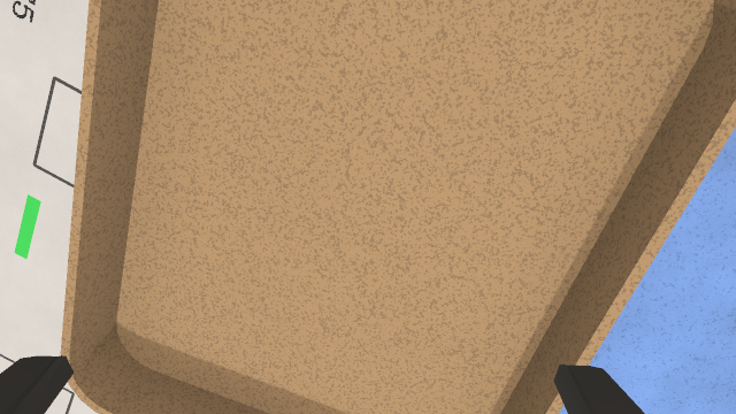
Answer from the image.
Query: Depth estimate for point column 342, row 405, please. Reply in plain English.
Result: It's 25 cm away.
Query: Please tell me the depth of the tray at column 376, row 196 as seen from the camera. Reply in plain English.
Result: Depth: 21 cm.
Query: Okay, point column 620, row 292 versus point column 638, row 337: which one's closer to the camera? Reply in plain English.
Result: The nearer one is point column 620, row 292.
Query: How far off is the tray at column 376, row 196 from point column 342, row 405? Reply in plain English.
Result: It comes to 13 cm.
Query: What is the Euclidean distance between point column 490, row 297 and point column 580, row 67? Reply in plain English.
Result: Just about 12 cm.
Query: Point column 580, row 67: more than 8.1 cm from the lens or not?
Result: yep
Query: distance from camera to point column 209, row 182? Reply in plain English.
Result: 22 cm.
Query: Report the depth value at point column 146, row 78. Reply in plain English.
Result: About 21 cm from the camera.
